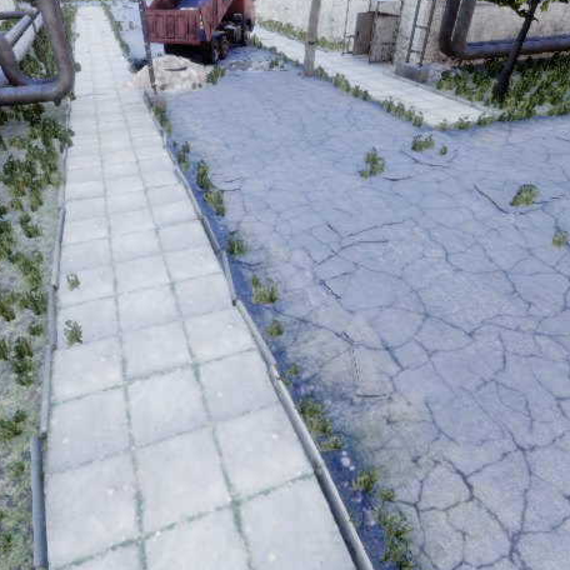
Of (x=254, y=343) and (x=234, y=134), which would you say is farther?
(x=234, y=134)

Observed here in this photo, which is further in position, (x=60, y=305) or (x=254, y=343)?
(x=60, y=305)

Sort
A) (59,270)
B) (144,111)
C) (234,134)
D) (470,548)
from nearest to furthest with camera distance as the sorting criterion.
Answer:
(470,548) < (59,270) < (234,134) < (144,111)

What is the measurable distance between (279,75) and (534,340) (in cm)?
1798

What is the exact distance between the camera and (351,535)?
14.1 feet

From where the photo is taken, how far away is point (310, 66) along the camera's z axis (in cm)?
1932

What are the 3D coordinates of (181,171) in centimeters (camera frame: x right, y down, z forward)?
(-295, -323, 1094)

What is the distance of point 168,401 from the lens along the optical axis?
17.9 feet

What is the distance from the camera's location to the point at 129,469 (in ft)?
15.6

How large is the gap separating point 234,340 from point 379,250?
147 inches

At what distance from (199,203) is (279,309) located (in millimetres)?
4162

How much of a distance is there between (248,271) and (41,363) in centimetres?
375

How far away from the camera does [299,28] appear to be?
99.9ft

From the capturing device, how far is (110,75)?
1950 cm

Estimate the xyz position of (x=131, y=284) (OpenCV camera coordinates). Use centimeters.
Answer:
(-287, -3, 724)

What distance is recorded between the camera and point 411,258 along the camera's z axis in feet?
26.9

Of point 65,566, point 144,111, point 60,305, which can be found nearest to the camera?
point 65,566

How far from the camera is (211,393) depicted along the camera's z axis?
5.59 meters

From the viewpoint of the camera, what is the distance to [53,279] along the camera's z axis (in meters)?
7.03

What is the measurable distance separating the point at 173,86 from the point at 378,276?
1503 cm

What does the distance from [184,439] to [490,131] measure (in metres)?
14.0

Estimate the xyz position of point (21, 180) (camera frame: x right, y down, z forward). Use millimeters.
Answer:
(-6943, -2762, 9832)

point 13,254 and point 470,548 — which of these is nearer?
point 470,548
